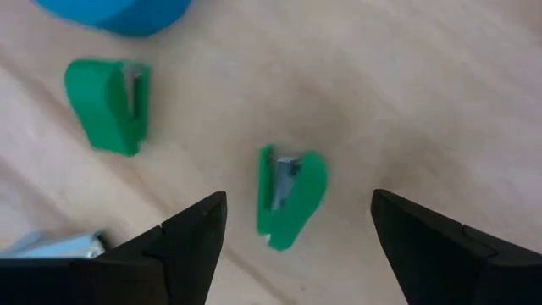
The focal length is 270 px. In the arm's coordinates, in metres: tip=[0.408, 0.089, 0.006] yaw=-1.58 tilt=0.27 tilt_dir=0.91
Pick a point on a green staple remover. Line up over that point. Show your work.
Green staple remover: pixel (291, 196)
Spot straight below the gripper: (298, 201)
Error right in the picture ≈ -0.003 m
Error up in the picture ≈ 0.001 m
Picture right, in the arm's axes = (cos(yaw), sin(yaw)) = (cos(-1.58), sin(-1.58)) = (-0.009, -1.000)
Picture up, in the arm's axes = (-sin(yaw), cos(yaw)) = (1.000, -0.009)
Move = error right * picture right + error up * picture up = -0.003 * (-0.009, -1.000) + 0.001 * (1.000, -0.009) = (0.001, 0.003) m
Goal = tip + move = (0.408, 0.089) + (0.001, 0.003) = (0.409, 0.092) m
Distance to move = sqrt(0.001^2 + 0.003^2) = 0.003 m
Lined up already (within 0.02 m)? 0.003 < 0.02, so yes
